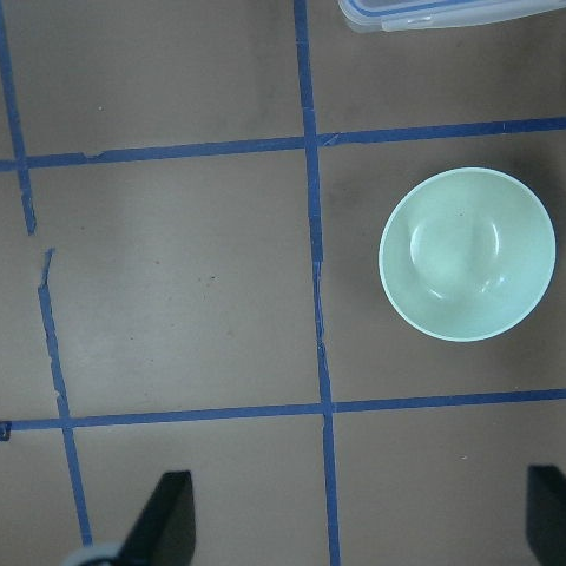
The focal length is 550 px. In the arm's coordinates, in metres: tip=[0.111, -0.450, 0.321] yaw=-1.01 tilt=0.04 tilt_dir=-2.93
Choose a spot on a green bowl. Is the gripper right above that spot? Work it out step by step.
Green bowl: pixel (467, 248)
Where the gripper would land: (336, 291)
Gap right in the picture ≈ 0.114 m
Gap up in the picture ≈ 0.036 m
Picture right, in the arm's axes = (cos(yaw), sin(yaw)) = (cos(-1.01), sin(-1.01)) = (0.532, -0.847)
Picture up, in the arm's axes = (-sin(yaw), cos(yaw)) = (0.847, 0.532)
Move = gap right · picture right + gap up · picture up = 0.114 · (0.532, -0.847) + 0.036 · (0.847, 0.532) = (0.091, -0.077) m
Target = tip + move = (0.111, -0.450) + (0.091, -0.077) = (0.202, -0.527) m
Length of the move = √(0.091² + (-0.077)²) = 0.119 m
Lined up (within 0.02 m)? 0.119 ≥ 0.02, so no
